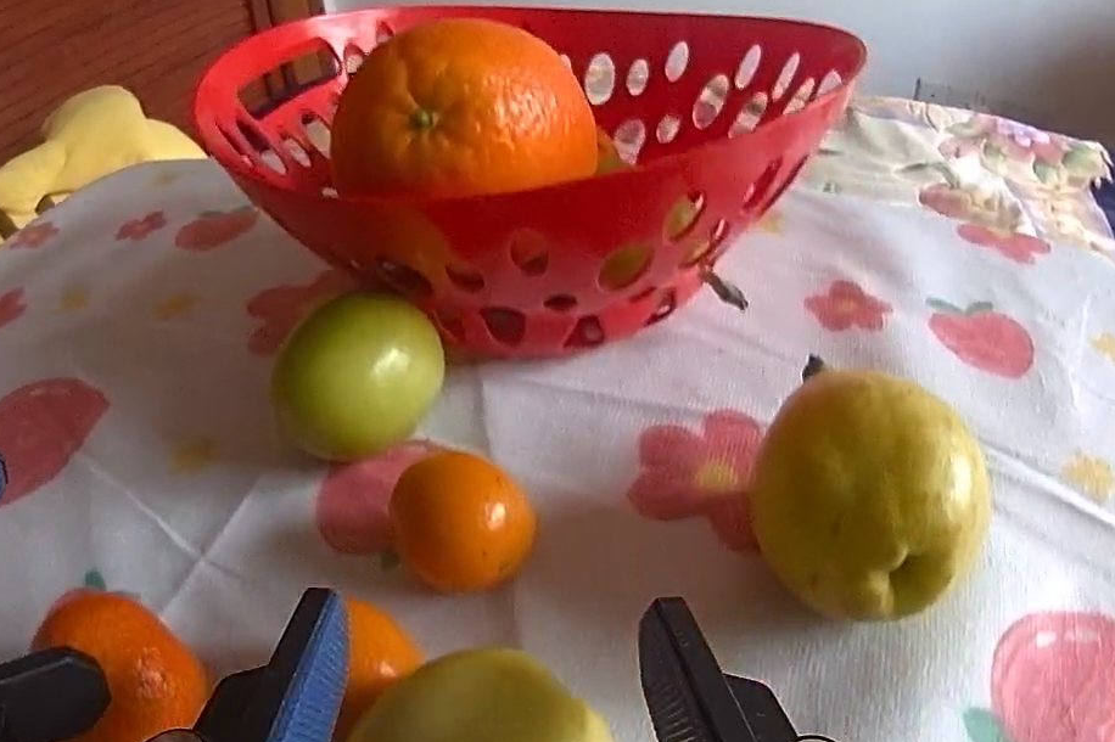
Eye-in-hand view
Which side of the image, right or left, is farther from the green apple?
right
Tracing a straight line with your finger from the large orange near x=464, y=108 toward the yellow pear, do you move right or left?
right
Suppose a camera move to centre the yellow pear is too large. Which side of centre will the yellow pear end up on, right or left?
left
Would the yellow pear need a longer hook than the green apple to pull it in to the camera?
no
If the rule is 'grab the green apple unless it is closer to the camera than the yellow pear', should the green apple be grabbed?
yes
